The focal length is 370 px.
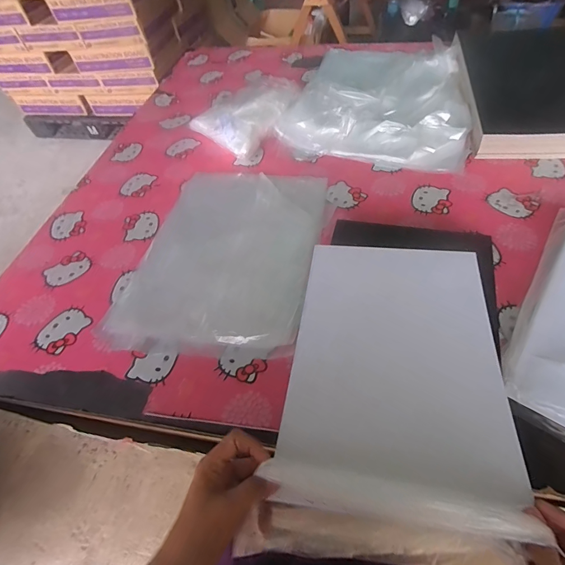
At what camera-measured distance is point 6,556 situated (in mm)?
1329

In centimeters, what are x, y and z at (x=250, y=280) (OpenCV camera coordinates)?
(-5.4, -0.5, 64.2)

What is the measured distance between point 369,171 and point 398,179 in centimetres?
6.9

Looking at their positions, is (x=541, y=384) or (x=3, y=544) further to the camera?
(x=3, y=544)

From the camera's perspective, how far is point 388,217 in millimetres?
703

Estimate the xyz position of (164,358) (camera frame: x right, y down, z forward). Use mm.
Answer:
(-181, 116, 583)

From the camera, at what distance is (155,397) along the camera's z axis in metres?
0.55

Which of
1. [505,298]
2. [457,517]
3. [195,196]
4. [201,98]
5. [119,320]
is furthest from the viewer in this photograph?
[201,98]

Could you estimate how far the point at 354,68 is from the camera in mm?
1106

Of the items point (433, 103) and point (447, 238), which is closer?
point (447, 238)

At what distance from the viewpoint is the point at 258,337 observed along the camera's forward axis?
568 millimetres

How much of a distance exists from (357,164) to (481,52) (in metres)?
0.51

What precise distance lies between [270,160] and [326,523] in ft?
2.40

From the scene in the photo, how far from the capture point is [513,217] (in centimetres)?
65.6

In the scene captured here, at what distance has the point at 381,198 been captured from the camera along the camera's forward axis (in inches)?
28.98

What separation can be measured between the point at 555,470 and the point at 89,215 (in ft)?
3.06

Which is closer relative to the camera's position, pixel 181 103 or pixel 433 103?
pixel 433 103

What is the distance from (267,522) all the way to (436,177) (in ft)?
2.25

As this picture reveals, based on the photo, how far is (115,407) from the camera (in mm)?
549

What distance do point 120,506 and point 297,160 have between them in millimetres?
1297

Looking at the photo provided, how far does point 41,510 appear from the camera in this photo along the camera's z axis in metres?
1.39

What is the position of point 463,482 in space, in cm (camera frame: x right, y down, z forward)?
(19.0, 20.8, 37.5)

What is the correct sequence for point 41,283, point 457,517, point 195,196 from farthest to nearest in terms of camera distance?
point 195,196
point 41,283
point 457,517
